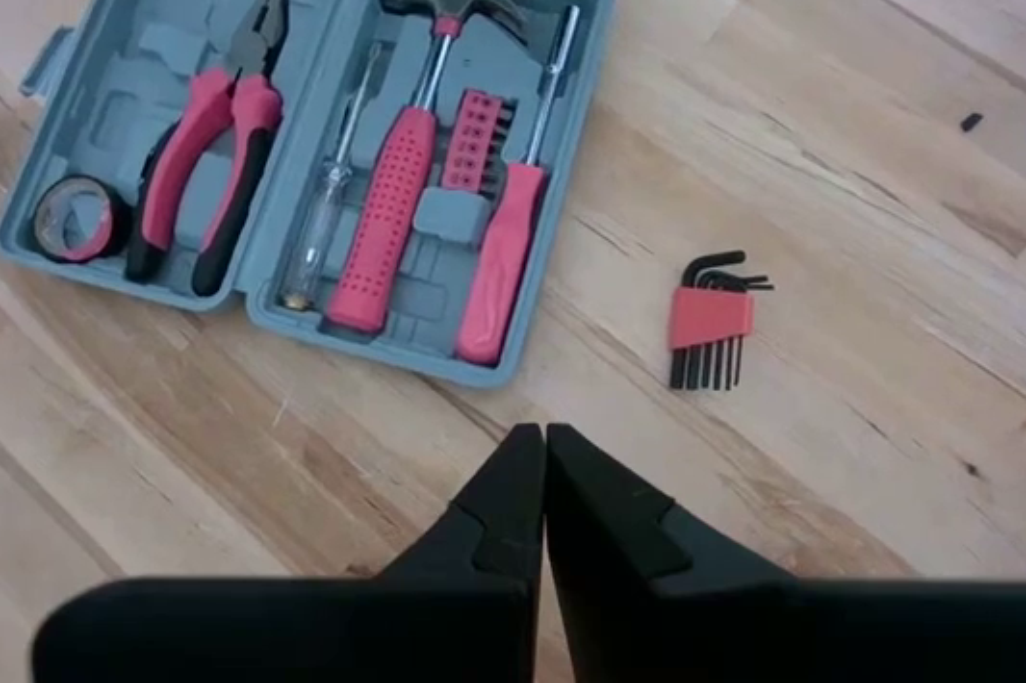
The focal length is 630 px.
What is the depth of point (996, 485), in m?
0.254
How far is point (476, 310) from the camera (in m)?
0.265
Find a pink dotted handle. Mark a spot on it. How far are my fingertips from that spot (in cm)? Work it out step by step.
Where the fingertips would meet: at (544, 447), depth ≈ 10.9 cm
Pink dotted handle: at (364, 295), depth ≈ 26.9 cm
Forward = object depth - fingertip depth = 26.9 - 10.9 = 16.0 cm
Right of the fingertips ≈ -6.2 cm
Down from the fingertips ≈ -3.8 cm
Total distance = sqrt(forward^2 + right^2 + down^2) = sqrt(16.0^2 + (-6.2)^2 + (-3.8)^2) = 17.6 cm
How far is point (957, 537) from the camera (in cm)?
25.1
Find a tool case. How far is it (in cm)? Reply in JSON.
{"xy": [116, 68], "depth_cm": 31.7}
